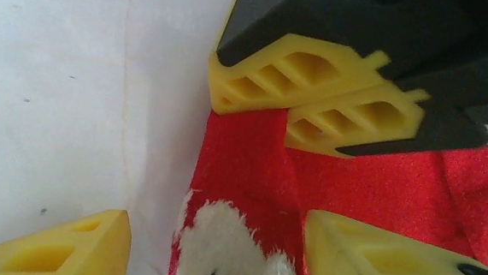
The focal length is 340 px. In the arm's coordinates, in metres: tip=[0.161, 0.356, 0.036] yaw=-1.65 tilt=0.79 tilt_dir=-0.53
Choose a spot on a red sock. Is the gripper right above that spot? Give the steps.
Red sock: pixel (249, 159)
Going straight down, the gripper lands at: (217, 227)
Gap right in the picture ≈ 0.009 m
Gap up in the picture ≈ 0.019 m
Picture right, in the arm's axes = (cos(yaw), sin(yaw)) = (cos(-1.65), sin(-1.65)) = (-0.079, -0.997)
Picture up, in the arm's axes = (-sin(yaw), cos(yaw)) = (0.997, -0.079)
Move = gap right × picture right + gap up × picture up = 0.009 × (-0.079, -0.997) + 0.019 × (0.997, -0.079) = (0.018, -0.010) m
Target = tip + move = (0.161, 0.356) + (0.018, -0.010) = (0.179, 0.346) m
Distance to move = √(0.018² + (-0.010)²) = 0.021 m
Lined up (within 0.02 m)? 0.021 ≥ 0.02, so no
